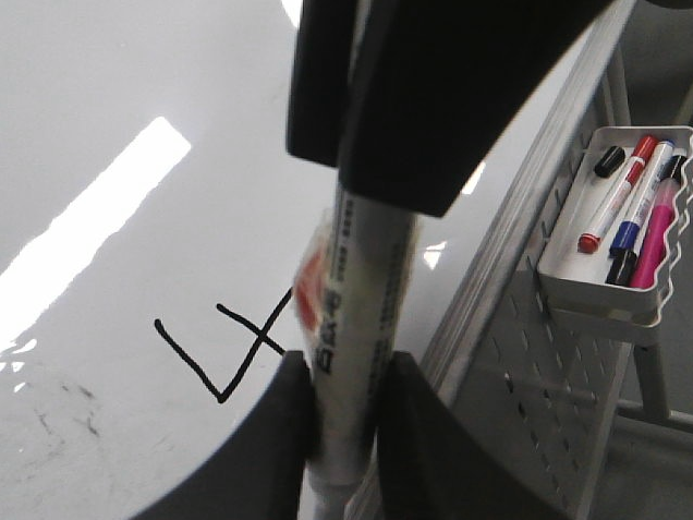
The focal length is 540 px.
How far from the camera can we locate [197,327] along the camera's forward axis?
0.716ft

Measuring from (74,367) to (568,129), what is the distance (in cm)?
28.8

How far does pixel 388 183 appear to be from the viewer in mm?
85

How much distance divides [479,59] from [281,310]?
0.553 feet

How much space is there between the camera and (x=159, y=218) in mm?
232

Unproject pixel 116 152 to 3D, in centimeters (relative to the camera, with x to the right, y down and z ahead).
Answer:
(-10.2, -4.8, 23.9)

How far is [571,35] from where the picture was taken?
0.074m

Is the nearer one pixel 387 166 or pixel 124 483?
pixel 387 166

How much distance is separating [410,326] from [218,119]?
13.6 cm

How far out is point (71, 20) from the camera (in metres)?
0.260

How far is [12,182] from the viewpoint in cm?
22.1

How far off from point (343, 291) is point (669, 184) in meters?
0.483

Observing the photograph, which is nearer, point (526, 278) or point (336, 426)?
point (336, 426)

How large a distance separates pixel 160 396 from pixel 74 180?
0.099 m

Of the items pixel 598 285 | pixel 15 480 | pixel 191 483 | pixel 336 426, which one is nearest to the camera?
pixel 191 483

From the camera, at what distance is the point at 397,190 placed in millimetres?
86

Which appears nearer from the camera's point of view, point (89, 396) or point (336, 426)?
point (336, 426)

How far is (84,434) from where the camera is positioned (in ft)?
0.634

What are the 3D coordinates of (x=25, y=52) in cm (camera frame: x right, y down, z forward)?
(-14.7, -9.5, 24.6)

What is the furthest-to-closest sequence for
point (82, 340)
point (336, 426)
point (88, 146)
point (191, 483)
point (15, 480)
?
point (88, 146)
point (82, 340)
point (15, 480)
point (336, 426)
point (191, 483)

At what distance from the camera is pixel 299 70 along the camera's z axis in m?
0.096

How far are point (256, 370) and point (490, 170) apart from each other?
16.9cm

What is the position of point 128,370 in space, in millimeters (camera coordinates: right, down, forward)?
(-82, 41, 205)
